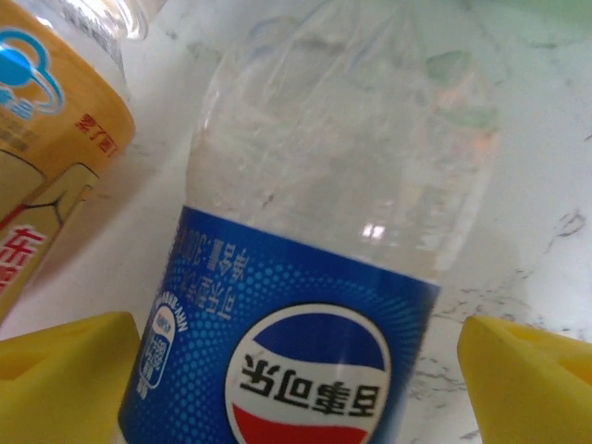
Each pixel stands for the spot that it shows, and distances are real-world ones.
Q1. Calculate the distance from pixel (x=175, y=47) to pixel (x=569, y=208).
A1. 15 cm

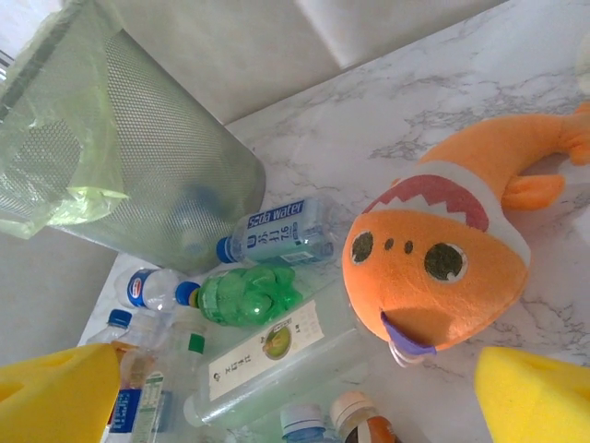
Q2. Calculate the distance from pixel (x=561, y=246) to pixel (x=163, y=47).
A2. 57 cm

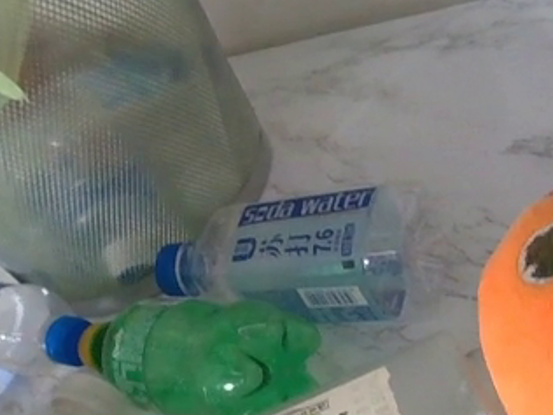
Q3. Calculate the distance from pixel (x=116, y=282) to pixel (x=279, y=312).
A3. 16 cm

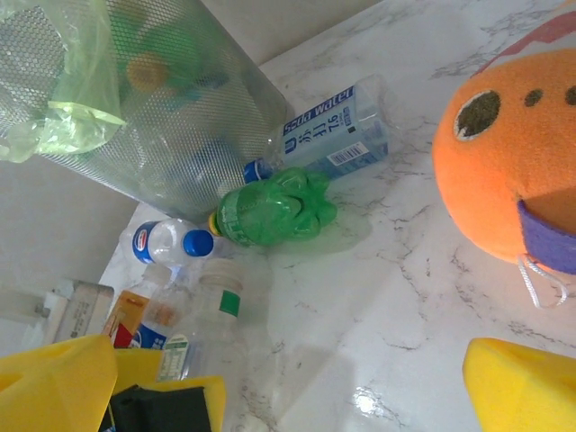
Q4. Calculate the distance from pixel (x=81, y=261) to pixel (x=350, y=225).
A4. 57 cm

